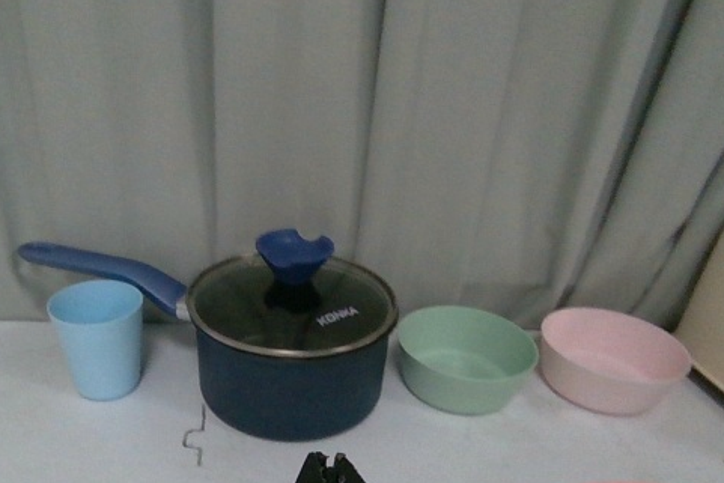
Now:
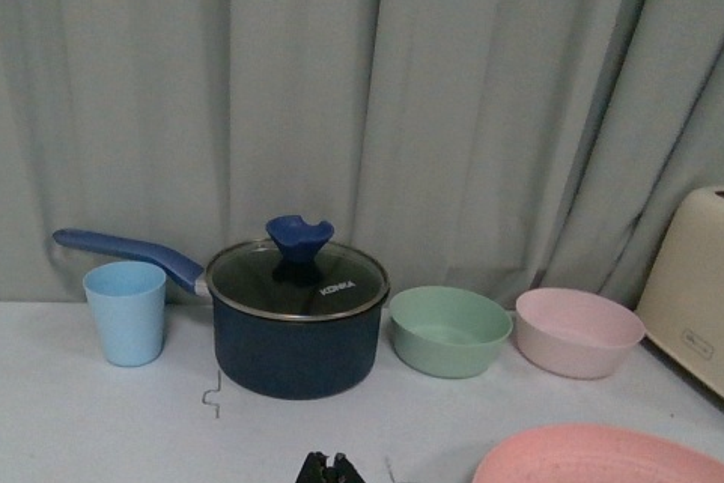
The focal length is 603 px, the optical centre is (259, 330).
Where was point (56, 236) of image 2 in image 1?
[21, 251]
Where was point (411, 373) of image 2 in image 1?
[422, 409]
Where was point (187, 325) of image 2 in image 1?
[169, 349]
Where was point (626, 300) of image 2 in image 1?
[666, 318]
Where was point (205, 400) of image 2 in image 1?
[186, 443]
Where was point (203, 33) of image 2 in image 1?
[183, 19]
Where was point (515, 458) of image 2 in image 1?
out of view
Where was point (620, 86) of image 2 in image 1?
[669, 79]
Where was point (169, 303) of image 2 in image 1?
[149, 324]
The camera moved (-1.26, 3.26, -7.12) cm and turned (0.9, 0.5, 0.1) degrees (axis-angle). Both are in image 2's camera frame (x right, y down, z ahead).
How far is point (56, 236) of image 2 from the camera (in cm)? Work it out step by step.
Match in image 1: (21, 251)
Lens distortion: small
With the camera's turn undone = (21, 251) rotated by (-0.9, -0.5, -0.1) degrees = (15, 261)
Shift in x = 15 - 56 = -41 px
Pixels from centre = 15 - 259 = -244 px
Depth = (focal length * move right - pixels from centre * move ahead) / shift = (603 * (-1.26) - (-244) * (-7.12)) / (-41) = (-759.78 - 1737.28) / (-41) = -2497.06 / (-41) = 60.9 cm
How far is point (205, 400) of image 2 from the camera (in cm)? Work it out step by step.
Match in image 1: (186, 443)
Lens distortion: small
With the camera's turn undone = (186, 443) rotated by (-0.9, -0.5, -0.1) degrees = (181, 453)
Shift in y = 453 - 400 = 53 px
Pixels from centre = 453 - 330 = 123 px
Depth = (focal length * move down - pixels from centre * move ahead) / shift = (603 * 3.26 - 123 * (-7.12)) / 53 = (1965.78 - (-875.76)) / 53 = 2841.54 / 53 = 53.6 cm
